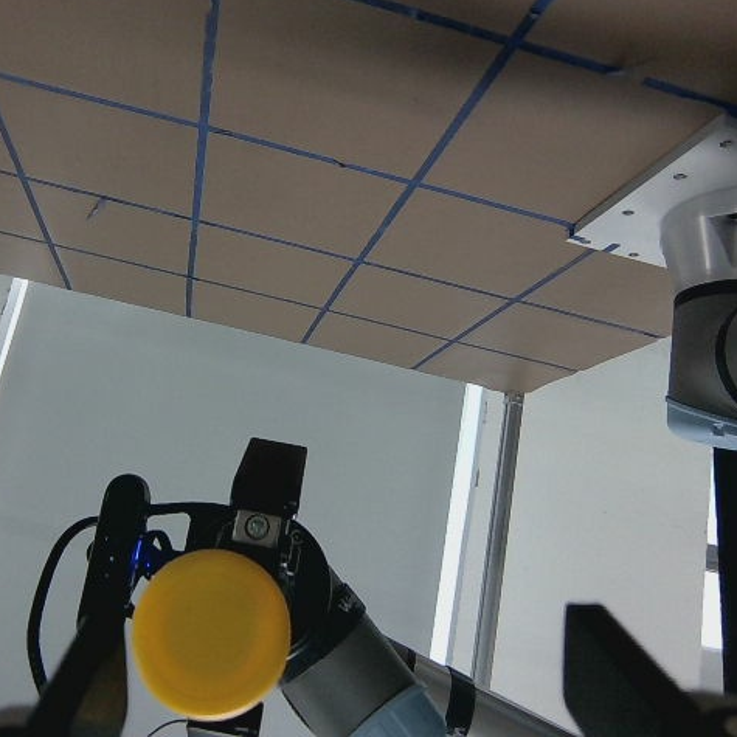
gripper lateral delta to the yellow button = Left by 3.5 centimetres
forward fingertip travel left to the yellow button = 5.4 centimetres
